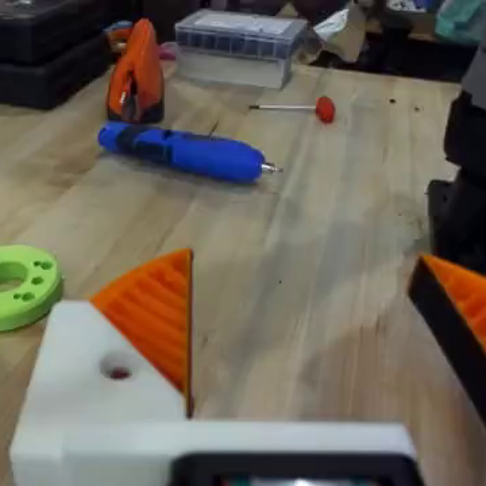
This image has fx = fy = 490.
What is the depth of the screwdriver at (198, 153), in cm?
59.2
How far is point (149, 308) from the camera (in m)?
0.162
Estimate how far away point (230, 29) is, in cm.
78.5
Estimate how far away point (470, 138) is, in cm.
38.7
